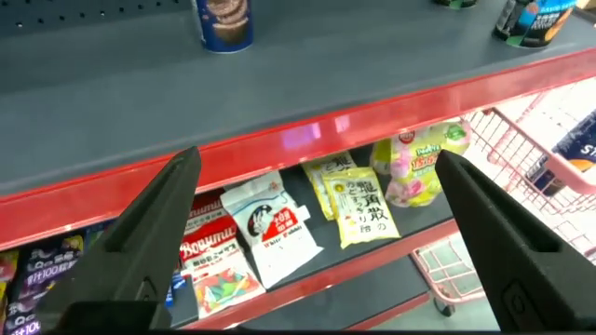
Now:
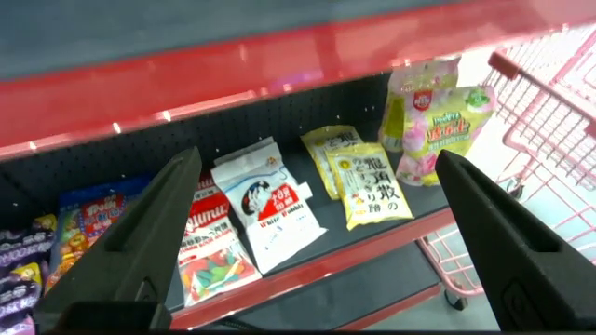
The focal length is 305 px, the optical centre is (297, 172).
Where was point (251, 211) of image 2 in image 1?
[256, 233]
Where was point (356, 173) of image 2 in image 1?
[349, 196]
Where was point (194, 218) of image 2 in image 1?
[205, 239]
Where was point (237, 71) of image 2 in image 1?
[251, 155]
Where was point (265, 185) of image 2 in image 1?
[268, 209]
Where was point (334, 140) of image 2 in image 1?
[330, 165]
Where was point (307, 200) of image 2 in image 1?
[306, 222]
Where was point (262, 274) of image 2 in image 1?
[266, 289]
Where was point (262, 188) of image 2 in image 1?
[265, 211]
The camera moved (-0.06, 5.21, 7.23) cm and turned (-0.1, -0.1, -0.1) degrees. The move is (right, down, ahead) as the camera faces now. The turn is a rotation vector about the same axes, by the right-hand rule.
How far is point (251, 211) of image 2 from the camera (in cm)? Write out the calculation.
Match in image 1: (256, 233)
Lens distortion: small
With the camera's turn undone = (256, 233) rotated by (0.1, 0.1, 0.1) degrees = (256, 232)
Shift in y = 232 - 211 = 21 px
Pixels from centre = 232 - 172 = 60 px
Depth = (focal length · move down - pixels from centre · move ahead) / shift = (305 · 5.21 - 60 · 7.23) / 21 = (1589.05 - 433.8) / 21 = 1155.25 / 21 = 55.0 cm
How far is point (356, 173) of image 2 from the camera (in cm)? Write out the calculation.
Match in image 1: (349, 196)
Lens distortion: small
With the camera's turn undone = (349, 196) rotated by (0.1, 0.1, 0.1) degrees = (349, 196)
Shift in y = 196 - 173 = 23 px
Pixels from centre = 196 - 172 = 24 px
Depth = (focal length · move down - pixels from centre · move ahead) / shift = (305 · 5.21 - 24 · 7.23) / 23 = (1589.05 - 173.52) / 23 = 1415.53 / 23 = 61.5 cm
